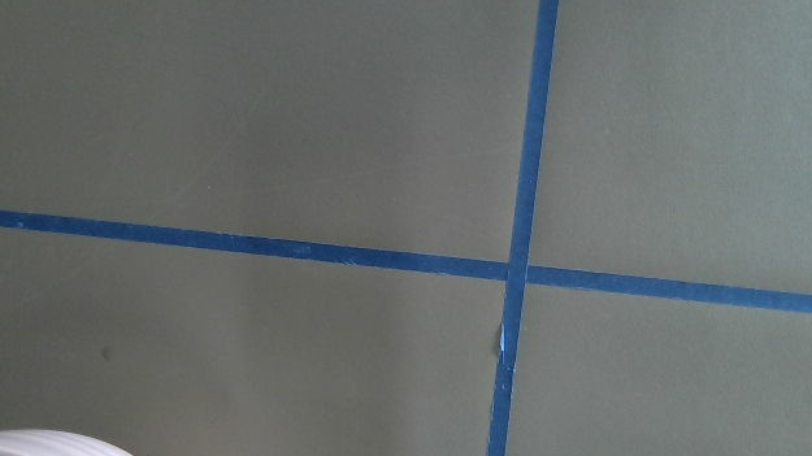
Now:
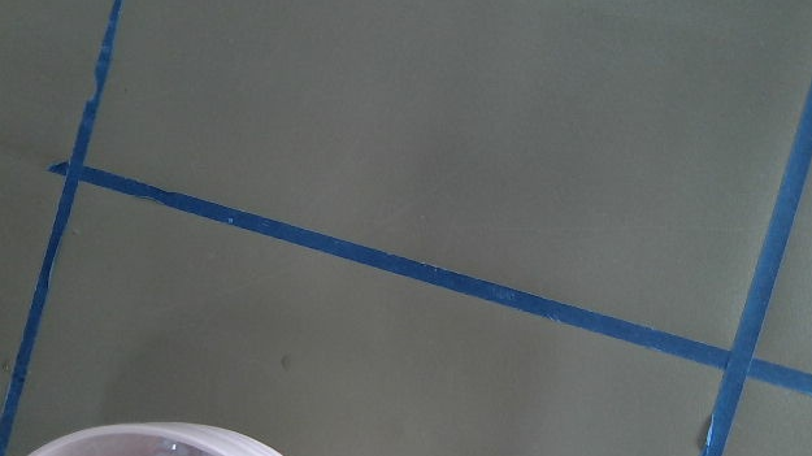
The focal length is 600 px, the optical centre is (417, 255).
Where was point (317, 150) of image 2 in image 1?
[92, 138]
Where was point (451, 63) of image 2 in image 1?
[207, 30]
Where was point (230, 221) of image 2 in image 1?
[20, 225]
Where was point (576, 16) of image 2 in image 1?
out of view
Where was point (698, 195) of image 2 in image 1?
[457, 124]
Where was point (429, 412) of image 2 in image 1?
[252, 373]
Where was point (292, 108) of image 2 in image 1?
[59, 100]
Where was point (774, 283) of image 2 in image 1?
[536, 194]
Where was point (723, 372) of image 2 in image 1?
[504, 283]
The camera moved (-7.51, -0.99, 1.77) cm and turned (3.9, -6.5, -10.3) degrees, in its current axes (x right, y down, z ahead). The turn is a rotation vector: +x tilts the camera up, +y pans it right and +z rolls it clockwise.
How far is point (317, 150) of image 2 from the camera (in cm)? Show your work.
In image 1: (92, 138)
Lens distortion: small
Without the rotation = (92, 138) rotated by (-3.9, 6.5, 10.3) degrees = (199, 138)
Disparity in x = 199 - 317 = -118 px
Pixels from centre = 199 - 417 = -218 px
Depth = (focal length * move right - pixels from centre * move ahead) / disparity = (600 * (-7.51) - (-218) * 1.77) / (-118) = (-4506 - (-385.86)) / (-118) = -4120.14 / (-118) = 34.9 cm
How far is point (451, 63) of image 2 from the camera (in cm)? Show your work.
In image 1: (207, 30)
Lens distortion: small
Without the rotation = (207, 30) rotated by (-3.9, 6.5, 10.3) degrees = (322, 55)
Disparity in x = 322 - 451 = -129 px
Pixels from centre = 322 - 417 = -95 px
Depth = (focal length * move right - pixels from centre * move ahead) / disparity = (600 * (-7.51) - (-95) * 1.77) / (-129) = (-4506 - (-168.15)) / (-129) = -4337.85 / (-129) = 33.6 cm
